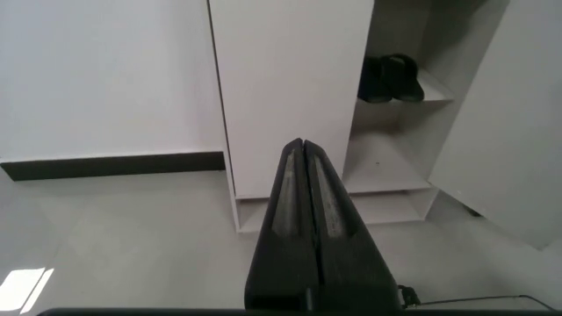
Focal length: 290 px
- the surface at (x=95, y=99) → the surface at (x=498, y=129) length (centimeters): 85
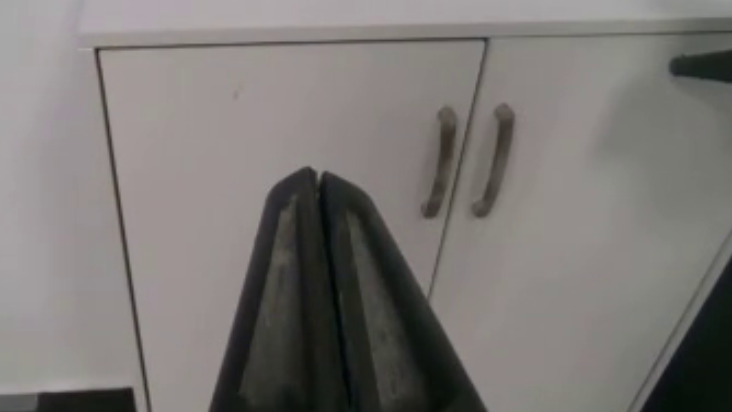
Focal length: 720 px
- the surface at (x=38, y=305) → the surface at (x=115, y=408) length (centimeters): 21
